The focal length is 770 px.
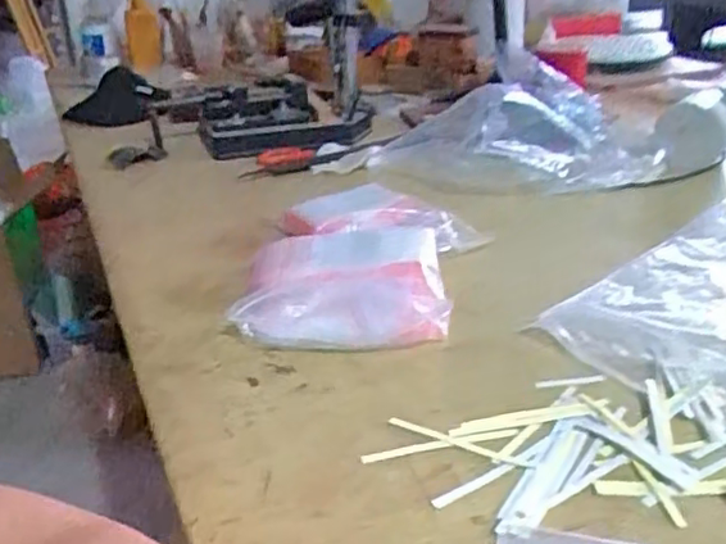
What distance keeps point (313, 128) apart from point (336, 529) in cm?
66.8

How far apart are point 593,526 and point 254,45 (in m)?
1.244

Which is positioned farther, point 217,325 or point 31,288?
point 31,288

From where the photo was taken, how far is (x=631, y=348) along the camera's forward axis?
548 mm

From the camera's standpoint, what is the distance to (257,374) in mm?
547

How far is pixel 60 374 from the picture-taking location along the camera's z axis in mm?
1815

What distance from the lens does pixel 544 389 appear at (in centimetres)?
51.0

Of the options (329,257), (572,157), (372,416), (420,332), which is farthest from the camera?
(572,157)

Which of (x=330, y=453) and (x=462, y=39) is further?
(x=462, y=39)

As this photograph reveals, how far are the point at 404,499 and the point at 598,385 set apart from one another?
0.166 m

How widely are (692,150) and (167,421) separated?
0.678 meters

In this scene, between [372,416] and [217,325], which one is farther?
[217,325]

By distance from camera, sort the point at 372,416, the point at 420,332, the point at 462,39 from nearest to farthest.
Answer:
the point at 372,416
the point at 420,332
the point at 462,39

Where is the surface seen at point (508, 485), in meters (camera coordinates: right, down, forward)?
(0.081, 0.118, 0.425)

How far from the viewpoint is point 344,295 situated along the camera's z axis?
1.937 ft

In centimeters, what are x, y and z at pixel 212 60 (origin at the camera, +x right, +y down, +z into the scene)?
(-28.1, -39.3, 143.2)

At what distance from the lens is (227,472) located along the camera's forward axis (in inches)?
18.11

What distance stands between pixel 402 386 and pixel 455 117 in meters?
0.432

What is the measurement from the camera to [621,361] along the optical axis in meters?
0.549

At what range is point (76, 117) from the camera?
3.953 feet

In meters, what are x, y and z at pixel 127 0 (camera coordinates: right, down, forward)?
(-0.439, -0.506, 1.433)

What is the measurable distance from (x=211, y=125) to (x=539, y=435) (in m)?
0.702

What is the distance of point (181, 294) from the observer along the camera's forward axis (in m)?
0.681
